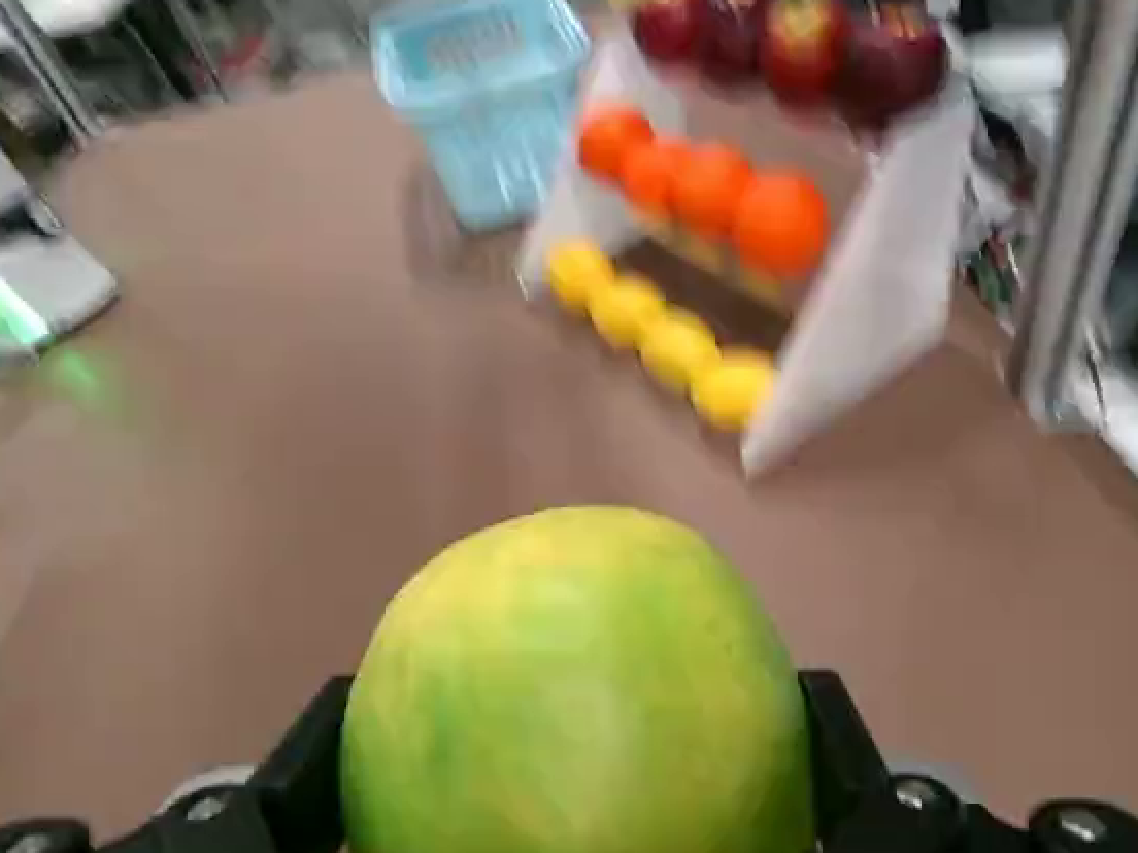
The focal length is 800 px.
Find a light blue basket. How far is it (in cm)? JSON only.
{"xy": [497, 89], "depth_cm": 83.7}
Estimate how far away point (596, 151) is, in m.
0.764
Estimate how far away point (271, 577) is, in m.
0.622
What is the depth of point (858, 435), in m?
0.636
